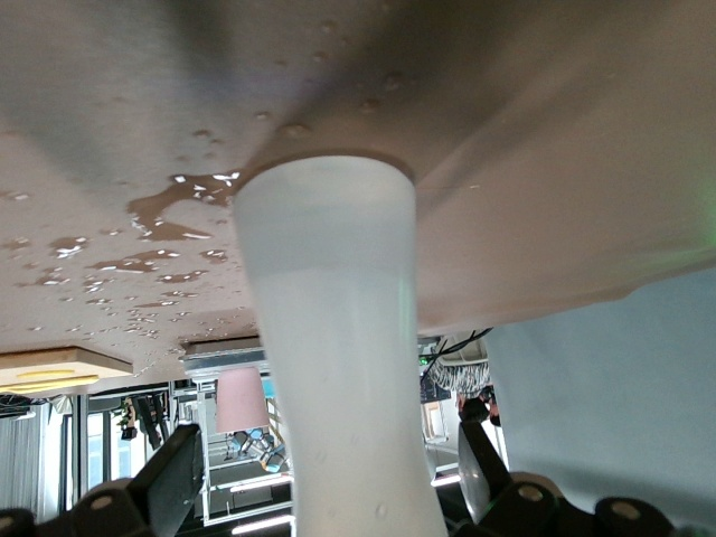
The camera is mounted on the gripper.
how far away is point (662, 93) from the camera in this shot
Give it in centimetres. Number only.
13.0
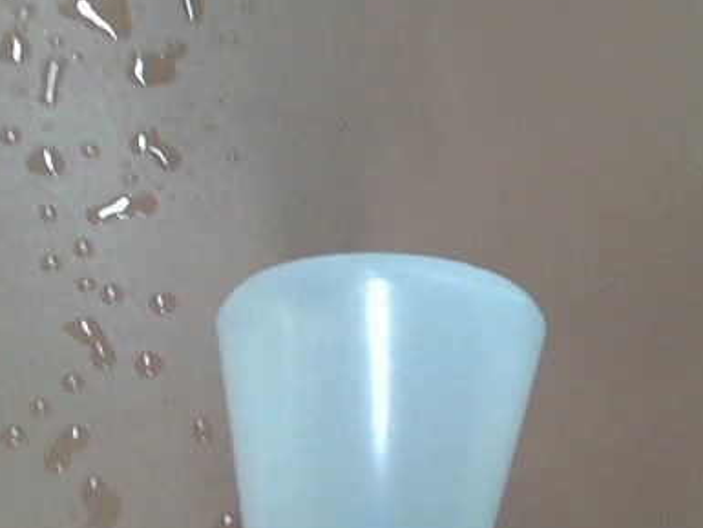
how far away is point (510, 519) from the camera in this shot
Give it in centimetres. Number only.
37.8
